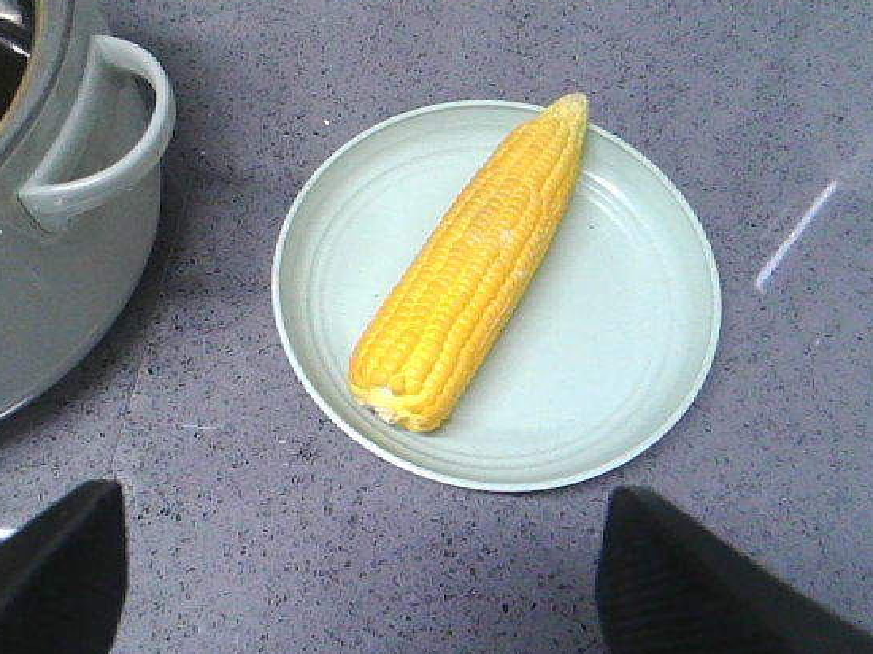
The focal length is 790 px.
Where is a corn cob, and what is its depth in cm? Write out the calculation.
Pixel: (419, 354)
Endpoints: (437, 229), (528, 285)
Span in pixels = sqrt((528 - 437)^2 + (285 - 229)^2) = 107 px
True span ≈ 4.5 cm
Distance = focal length * true span / span in pixels = 790 * 4.5 / 107 = 33.2 cm
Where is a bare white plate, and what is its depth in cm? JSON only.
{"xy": [599, 362], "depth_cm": 35.0}
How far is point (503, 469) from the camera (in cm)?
32.4
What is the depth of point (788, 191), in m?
0.40
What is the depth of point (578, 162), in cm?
35.5
